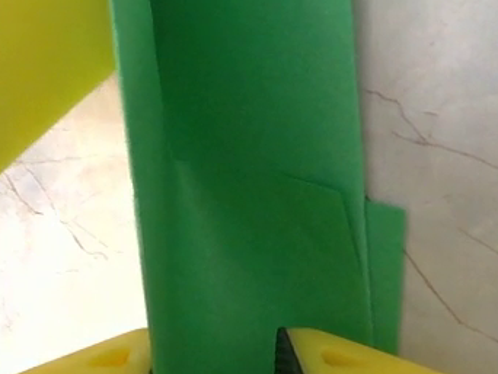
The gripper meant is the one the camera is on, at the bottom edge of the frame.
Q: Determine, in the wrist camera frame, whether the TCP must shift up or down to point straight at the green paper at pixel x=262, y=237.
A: up
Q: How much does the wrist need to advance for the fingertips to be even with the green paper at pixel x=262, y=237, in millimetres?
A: approximately 9 millimetres
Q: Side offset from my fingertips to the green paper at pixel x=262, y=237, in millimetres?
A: right: 6 millimetres
